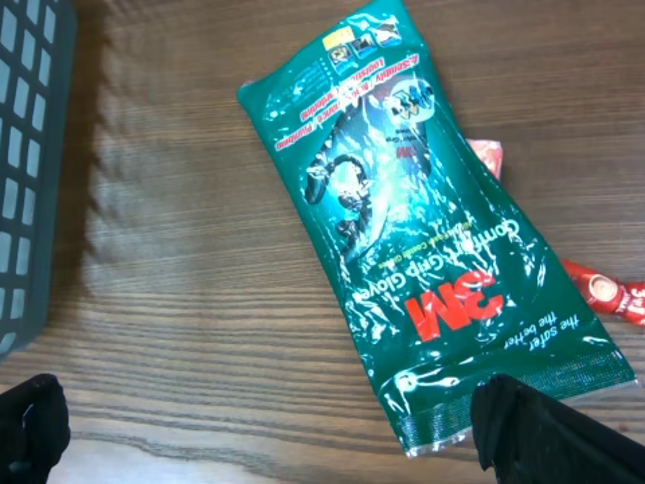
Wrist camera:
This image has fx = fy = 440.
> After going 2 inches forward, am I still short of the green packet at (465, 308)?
Yes.
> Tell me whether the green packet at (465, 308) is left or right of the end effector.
Right.
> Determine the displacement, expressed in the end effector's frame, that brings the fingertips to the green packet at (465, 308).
Right 4.7 inches, down 3.3 inches, forward 6.1 inches.
